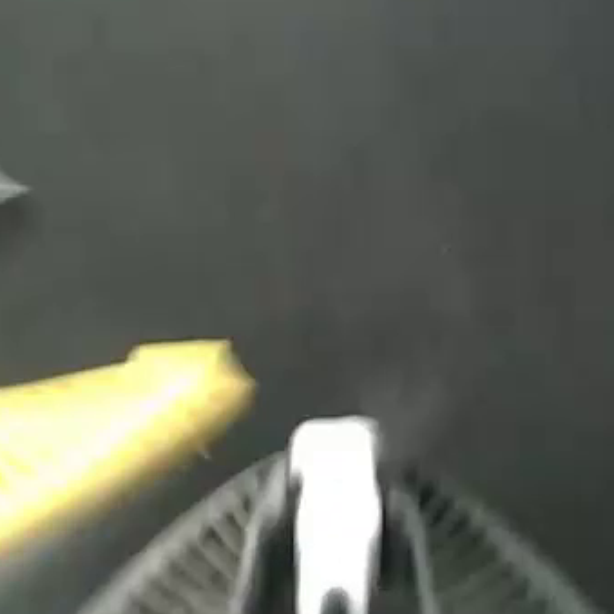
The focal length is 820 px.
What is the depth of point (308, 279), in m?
0.250
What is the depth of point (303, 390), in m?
0.237
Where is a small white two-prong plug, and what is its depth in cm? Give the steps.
Location: (332, 511)
Endpoints: (294, 534), (381, 531)
Span in pixels = √((381 − 294)² + (534 − 531)²) = 87 px
True span ≈ 1.2 cm
Depth = focal length × true span ÷ span in pixels = 820 × 1.2 ÷ 87 = 11.3 cm
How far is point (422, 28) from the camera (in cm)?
27.9
